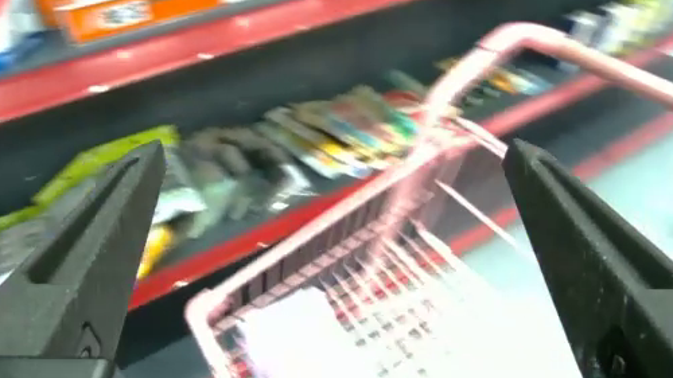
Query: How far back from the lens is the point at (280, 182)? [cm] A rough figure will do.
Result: Maybe 91 centimetres.
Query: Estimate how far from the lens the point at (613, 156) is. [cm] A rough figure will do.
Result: Looks like 169 centimetres.
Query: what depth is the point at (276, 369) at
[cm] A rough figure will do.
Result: About 49 centimetres.
